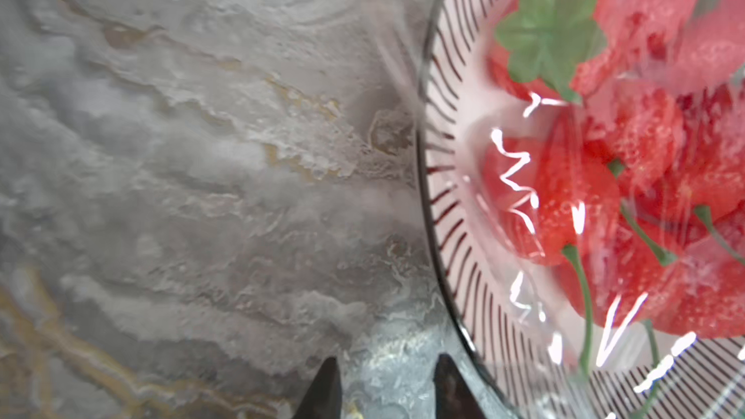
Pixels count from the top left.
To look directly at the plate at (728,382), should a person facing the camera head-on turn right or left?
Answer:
Left
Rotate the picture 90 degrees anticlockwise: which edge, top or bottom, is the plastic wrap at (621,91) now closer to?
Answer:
Top
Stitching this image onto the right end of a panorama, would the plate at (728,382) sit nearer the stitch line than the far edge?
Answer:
No
